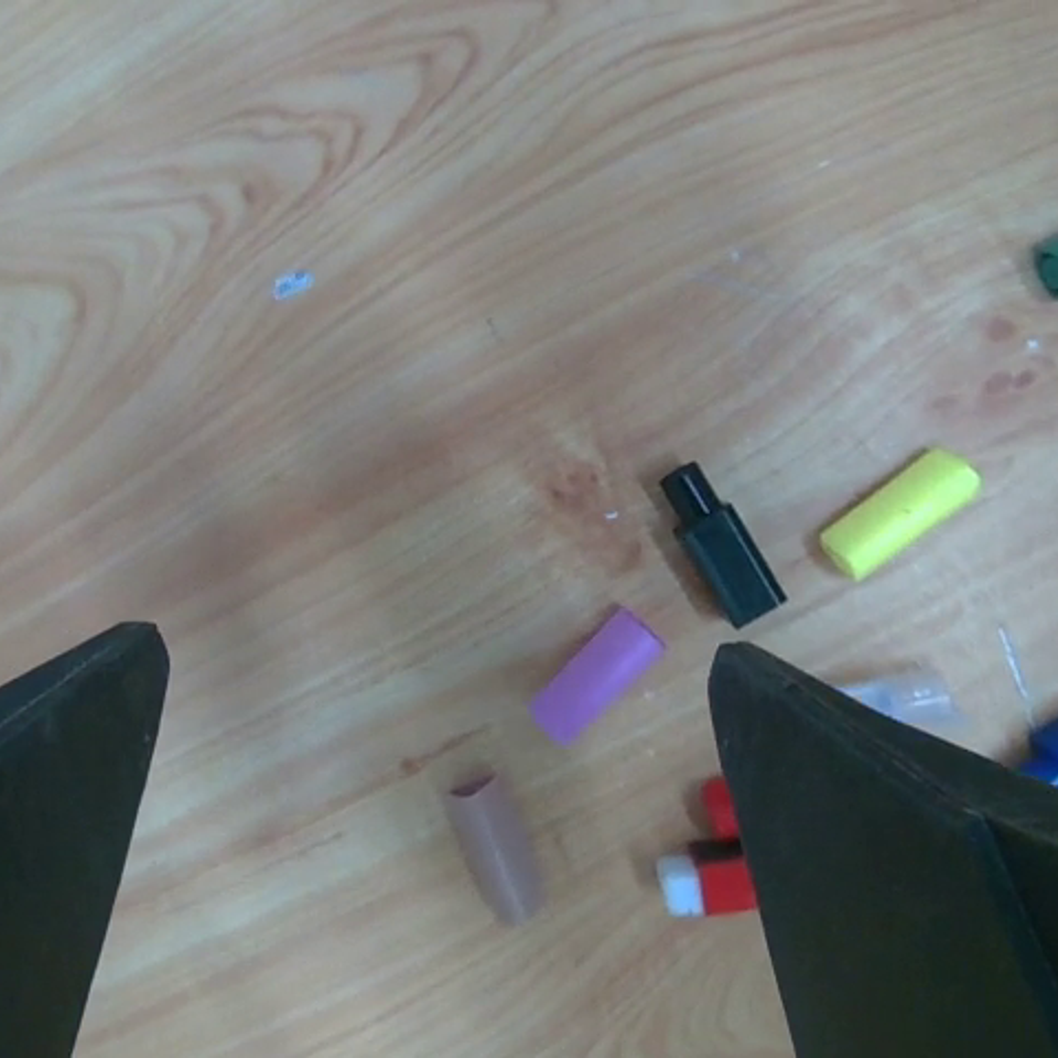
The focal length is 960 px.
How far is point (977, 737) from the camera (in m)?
0.199
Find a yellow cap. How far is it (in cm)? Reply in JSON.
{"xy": [931, 490], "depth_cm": 18.9}
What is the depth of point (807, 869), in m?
0.110
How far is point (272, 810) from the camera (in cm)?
21.3
